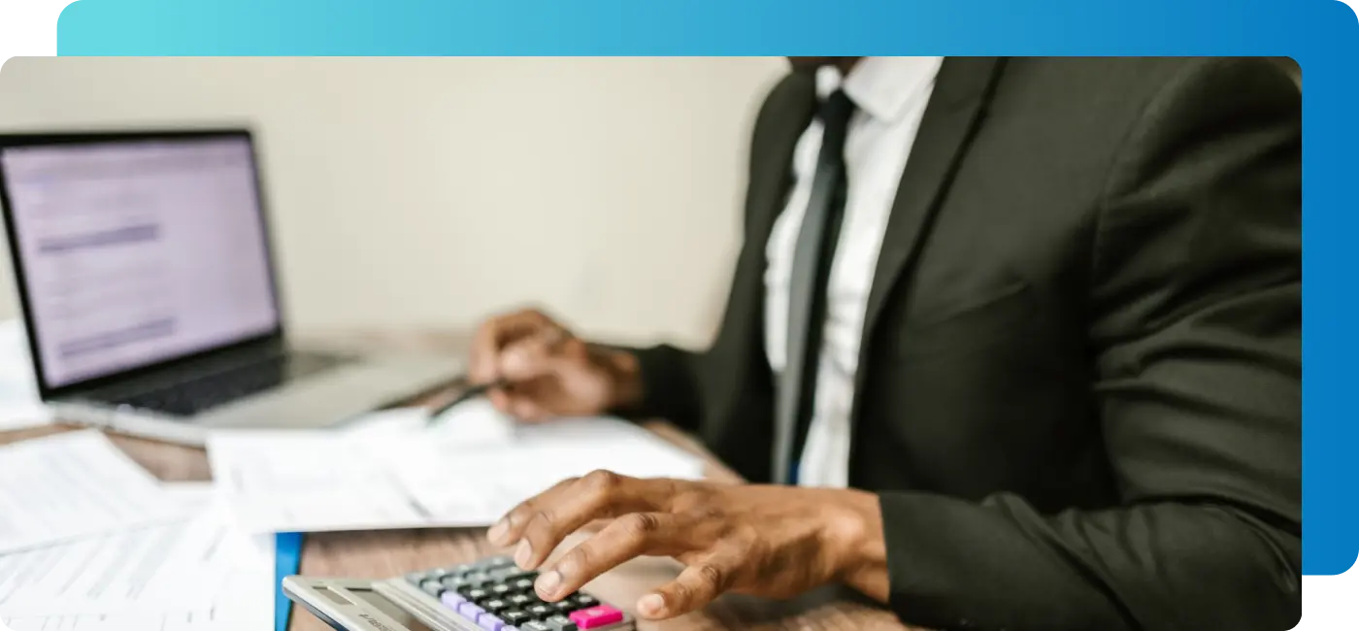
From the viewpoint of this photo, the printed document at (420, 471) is 862 millimetres away.
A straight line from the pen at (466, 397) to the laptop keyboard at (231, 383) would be 232 millimetres long.
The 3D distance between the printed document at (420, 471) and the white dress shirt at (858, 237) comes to 340 millimetres.
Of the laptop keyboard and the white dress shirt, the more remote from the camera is the laptop keyboard.
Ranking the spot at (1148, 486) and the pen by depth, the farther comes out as the pen.
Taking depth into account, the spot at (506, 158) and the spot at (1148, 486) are 897 millimetres apart.
